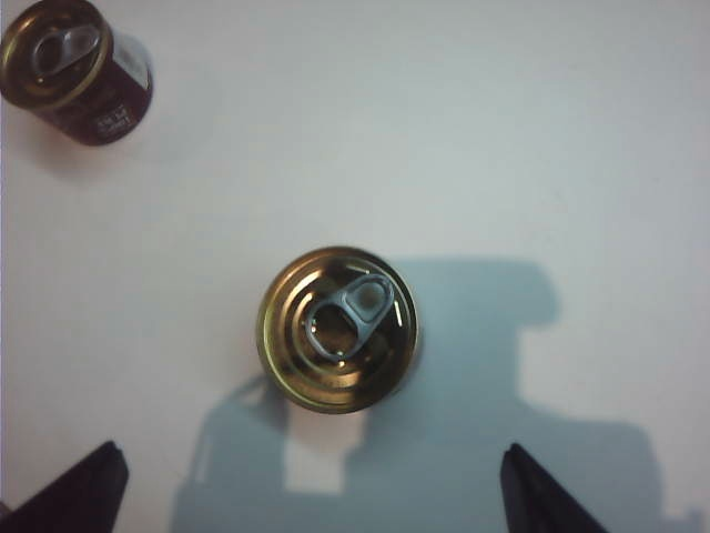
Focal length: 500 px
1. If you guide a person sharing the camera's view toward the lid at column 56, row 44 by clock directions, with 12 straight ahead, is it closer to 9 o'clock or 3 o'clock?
9 o'clock
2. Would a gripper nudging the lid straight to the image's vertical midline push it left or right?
right
